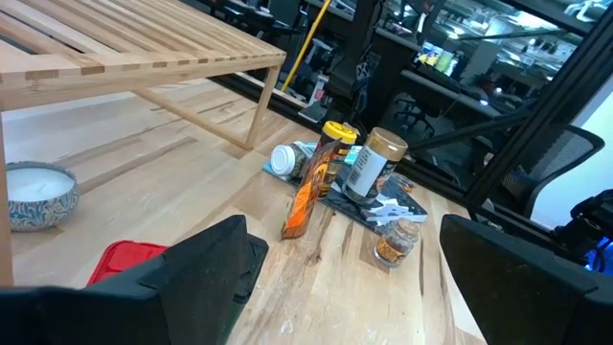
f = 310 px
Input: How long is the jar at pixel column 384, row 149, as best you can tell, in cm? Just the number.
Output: 11.6
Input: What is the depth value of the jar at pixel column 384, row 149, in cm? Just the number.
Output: 44.1
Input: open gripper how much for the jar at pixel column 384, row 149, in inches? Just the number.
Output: 2.1
